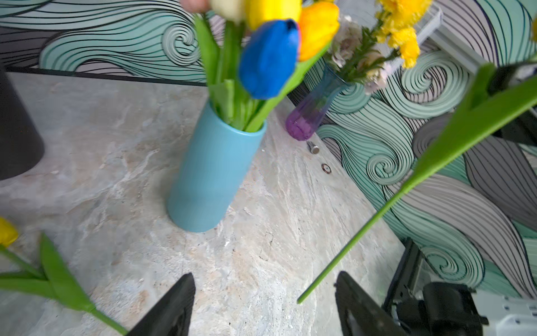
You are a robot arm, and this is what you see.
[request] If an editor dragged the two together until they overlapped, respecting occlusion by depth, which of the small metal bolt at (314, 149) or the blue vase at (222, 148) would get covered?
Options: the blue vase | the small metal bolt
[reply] the small metal bolt
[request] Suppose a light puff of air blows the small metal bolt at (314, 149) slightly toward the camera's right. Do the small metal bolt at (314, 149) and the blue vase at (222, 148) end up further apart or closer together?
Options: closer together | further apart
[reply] further apart
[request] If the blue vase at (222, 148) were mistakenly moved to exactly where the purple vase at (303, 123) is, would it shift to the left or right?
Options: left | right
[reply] right
